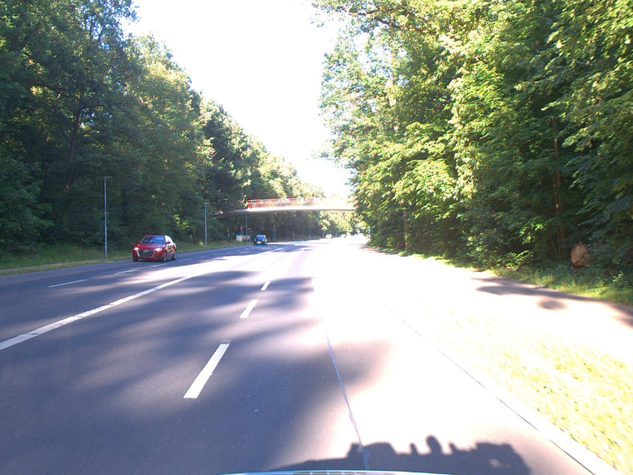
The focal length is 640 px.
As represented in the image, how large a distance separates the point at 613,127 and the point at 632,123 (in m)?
0.63

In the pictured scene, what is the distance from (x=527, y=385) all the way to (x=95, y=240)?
45.6m

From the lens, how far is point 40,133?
5017 centimetres

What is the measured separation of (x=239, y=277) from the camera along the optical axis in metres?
23.1

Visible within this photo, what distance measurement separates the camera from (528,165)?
68.1ft

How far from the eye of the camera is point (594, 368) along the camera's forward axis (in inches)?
287

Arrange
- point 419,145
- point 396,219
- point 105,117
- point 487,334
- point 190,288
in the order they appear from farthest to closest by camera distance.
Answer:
point 396,219 → point 105,117 → point 419,145 → point 190,288 → point 487,334

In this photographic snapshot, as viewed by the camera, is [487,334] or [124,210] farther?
[124,210]

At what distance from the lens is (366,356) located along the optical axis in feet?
27.3

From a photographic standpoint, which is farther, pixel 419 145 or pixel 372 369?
pixel 419 145

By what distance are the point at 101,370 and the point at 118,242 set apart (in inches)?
1864

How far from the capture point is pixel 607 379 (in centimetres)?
681

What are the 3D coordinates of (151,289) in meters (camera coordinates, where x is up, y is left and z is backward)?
(-1.36, 4.48, -17.29)

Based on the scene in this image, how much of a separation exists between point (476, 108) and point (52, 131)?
39.6m

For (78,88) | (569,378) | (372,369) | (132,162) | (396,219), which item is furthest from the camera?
(396,219)

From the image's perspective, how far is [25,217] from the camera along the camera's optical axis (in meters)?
34.0

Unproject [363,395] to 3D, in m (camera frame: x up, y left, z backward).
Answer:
(-1.47, -0.46, -6.27)

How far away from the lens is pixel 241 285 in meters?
19.3

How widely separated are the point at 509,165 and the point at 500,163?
17.5 inches

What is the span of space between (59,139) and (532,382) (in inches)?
2061

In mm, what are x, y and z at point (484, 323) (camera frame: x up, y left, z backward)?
(-1367, -2824, -10750)

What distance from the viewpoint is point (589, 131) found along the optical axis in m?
12.1

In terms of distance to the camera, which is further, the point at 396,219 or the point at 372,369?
the point at 396,219
